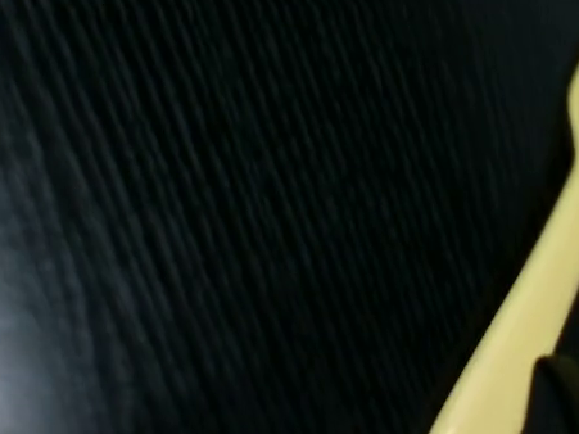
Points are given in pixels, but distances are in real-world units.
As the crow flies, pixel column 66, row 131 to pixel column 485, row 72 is 11.0 centimetres.
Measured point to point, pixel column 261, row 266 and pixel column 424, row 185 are 4.8 centimetres apart.
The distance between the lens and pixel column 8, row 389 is 20.9 centimetres.
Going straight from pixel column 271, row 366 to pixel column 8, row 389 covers 7.1 centimetres.
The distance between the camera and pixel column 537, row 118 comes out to 20.7 centimetres.
